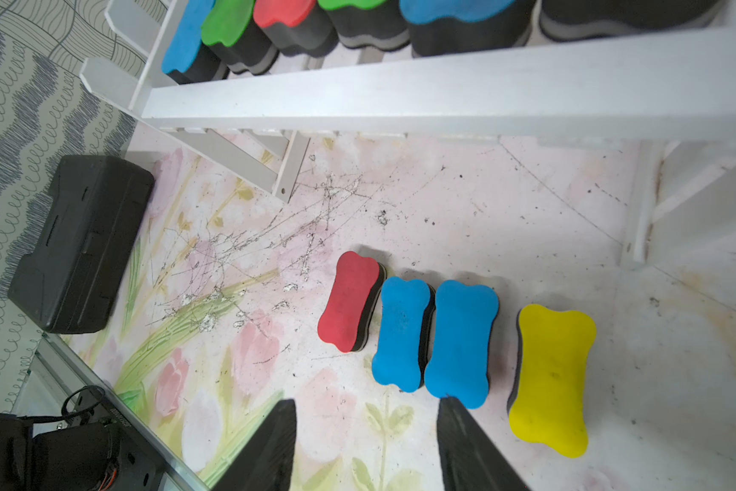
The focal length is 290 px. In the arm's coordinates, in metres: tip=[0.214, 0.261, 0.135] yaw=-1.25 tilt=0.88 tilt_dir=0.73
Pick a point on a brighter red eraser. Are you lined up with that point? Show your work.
Brighter red eraser: at (360, 274)
Going straight down, the gripper lands at: (435, 385)
Offset right in the picture ≈ -0.054 m
Offset up in the picture ≈ 0.074 m
Picture right, in the arm's axes = (cos(yaw), sin(yaw)) = (cos(-1.25), sin(-1.25)) = (0.315, -0.949)
Picture up, in the arm's axes = (-sin(yaw), cos(yaw)) = (0.949, 0.315)
Move = offset right · picture right + offset up · picture up = -0.054 · (0.315, -0.949) + 0.074 · (0.949, 0.315) = (0.053, 0.075) m
Target = tip + move = (0.214, 0.261) + (0.053, 0.075) = (0.267, 0.336) m
Distance to move = √(0.053² + 0.075²) = 0.092 m
Lined up (within 0.02 m)? 0.092 ≥ 0.02, so no
